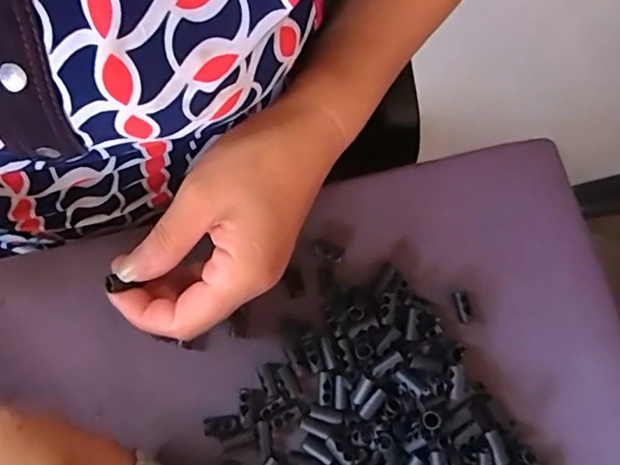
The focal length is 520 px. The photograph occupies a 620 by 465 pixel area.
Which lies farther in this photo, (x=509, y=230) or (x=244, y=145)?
(x=509, y=230)

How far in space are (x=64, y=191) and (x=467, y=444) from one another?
0.259 meters

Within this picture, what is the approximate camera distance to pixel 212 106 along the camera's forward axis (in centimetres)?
21.9

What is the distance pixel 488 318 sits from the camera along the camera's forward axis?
0.309 m

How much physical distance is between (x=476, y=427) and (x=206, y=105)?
216mm

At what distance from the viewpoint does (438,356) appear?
288 millimetres

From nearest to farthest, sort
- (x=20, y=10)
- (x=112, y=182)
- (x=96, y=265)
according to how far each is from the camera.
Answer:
(x=20, y=10)
(x=112, y=182)
(x=96, y=265)

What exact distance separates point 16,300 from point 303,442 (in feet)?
0.611

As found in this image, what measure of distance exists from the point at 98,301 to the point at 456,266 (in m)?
0.215

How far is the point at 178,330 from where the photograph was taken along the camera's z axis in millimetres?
242

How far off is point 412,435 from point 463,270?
98 mm

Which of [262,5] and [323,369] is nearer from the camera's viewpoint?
[262,5]

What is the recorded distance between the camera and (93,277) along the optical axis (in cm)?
31.5

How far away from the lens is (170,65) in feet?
0.653

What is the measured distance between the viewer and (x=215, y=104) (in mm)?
219

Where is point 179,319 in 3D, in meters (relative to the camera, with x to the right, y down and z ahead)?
(-0.060, 0.040, 0.241)

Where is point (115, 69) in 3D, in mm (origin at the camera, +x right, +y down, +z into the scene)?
(-74, -62, 195)

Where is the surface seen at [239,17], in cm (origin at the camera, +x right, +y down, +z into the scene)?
(-2.8, -8.4, 20.0)

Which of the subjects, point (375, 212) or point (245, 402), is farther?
point (375, 212)

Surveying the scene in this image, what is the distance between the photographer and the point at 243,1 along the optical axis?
0.651 feet

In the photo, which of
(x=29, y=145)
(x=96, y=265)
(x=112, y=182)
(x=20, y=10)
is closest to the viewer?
(x=20, y=10)

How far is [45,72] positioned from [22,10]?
0.023m

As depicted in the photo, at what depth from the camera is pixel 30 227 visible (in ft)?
1.006
